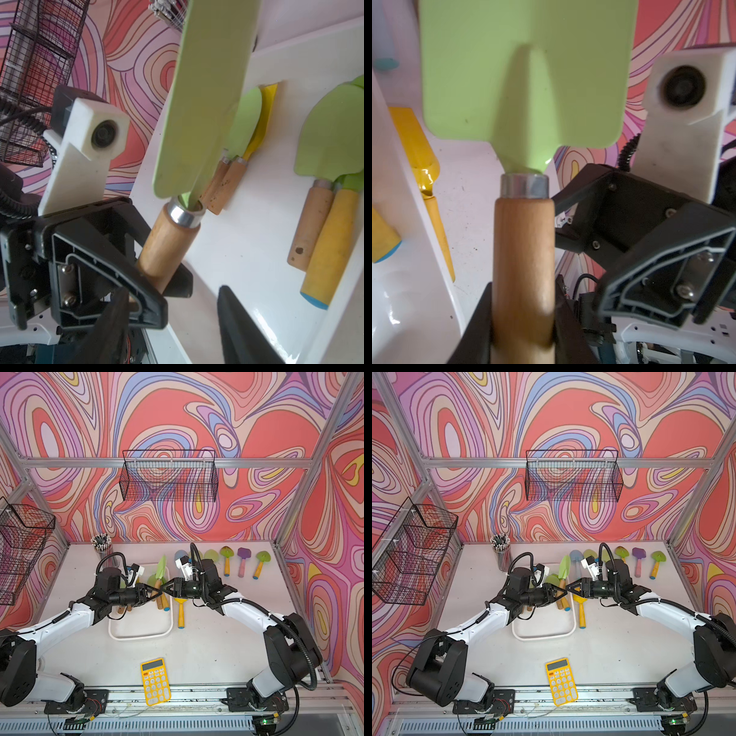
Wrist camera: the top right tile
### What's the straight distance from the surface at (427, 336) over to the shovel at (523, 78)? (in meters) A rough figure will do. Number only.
0.23

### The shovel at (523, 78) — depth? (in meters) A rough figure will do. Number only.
0.07

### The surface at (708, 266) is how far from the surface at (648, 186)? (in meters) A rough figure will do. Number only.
0.05

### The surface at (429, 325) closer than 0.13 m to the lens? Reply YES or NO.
NO.

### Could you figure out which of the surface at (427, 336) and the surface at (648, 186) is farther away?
surface at (427, 336)

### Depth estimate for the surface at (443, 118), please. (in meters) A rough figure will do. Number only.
0.07

